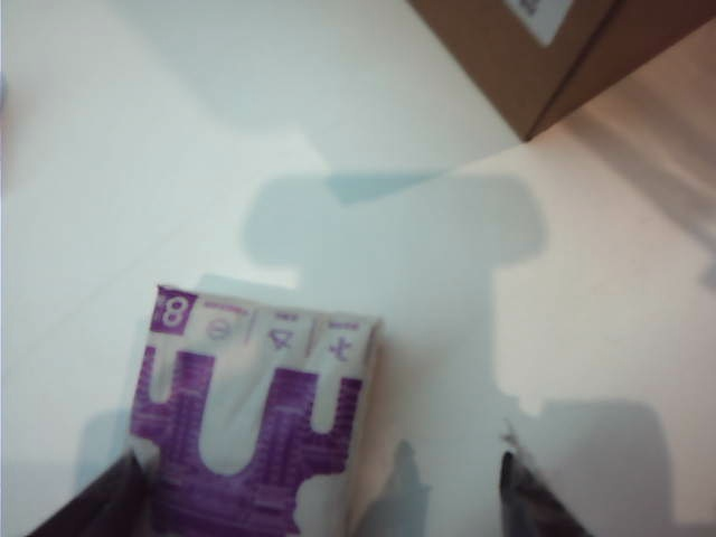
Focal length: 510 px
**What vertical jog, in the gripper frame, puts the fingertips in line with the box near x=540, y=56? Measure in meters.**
up: 0.065 meters

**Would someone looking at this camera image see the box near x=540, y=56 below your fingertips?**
no

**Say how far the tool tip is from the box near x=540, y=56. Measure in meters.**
0.104 meters

